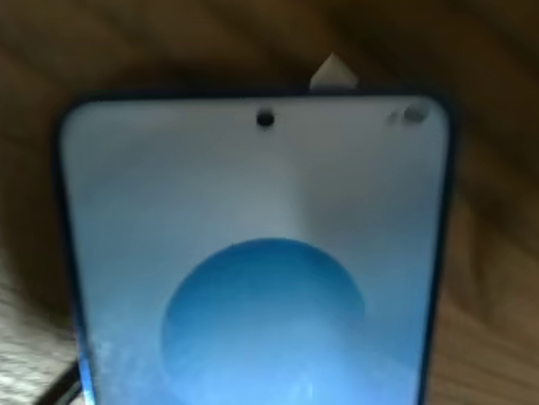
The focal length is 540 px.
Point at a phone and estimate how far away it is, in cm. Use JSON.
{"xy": [253, 204], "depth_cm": 9.0}
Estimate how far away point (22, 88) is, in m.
0.095
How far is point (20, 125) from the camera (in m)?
0.097
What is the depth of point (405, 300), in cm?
10.0
